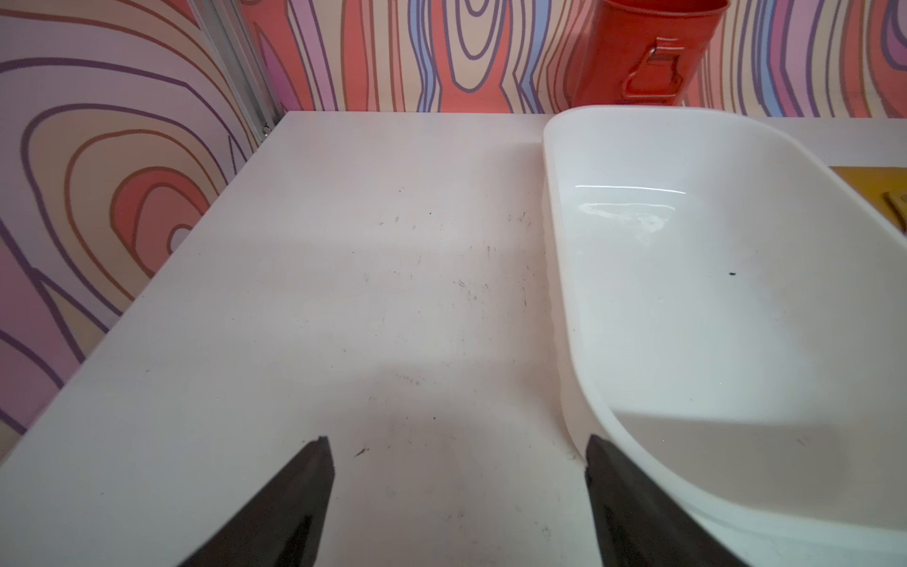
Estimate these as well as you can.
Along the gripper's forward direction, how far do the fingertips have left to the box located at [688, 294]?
12.1 cm
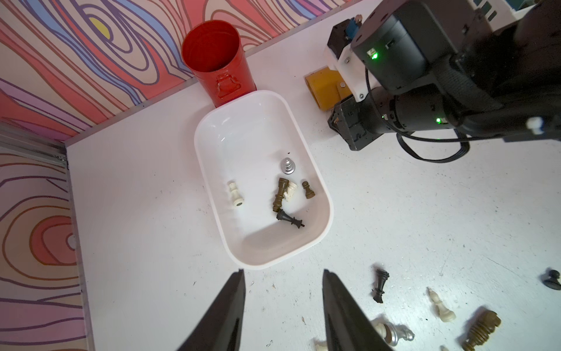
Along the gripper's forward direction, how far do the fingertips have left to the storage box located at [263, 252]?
16.8 cm
